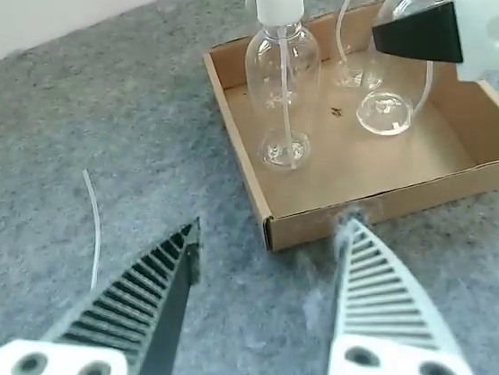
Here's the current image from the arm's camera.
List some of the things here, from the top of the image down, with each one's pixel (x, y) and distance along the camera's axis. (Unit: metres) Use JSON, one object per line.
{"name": "thin white plastic tube", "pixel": [281, 31], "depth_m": 0.202}
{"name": "cardboard box tray", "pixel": [450, 151], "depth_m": 0.263}

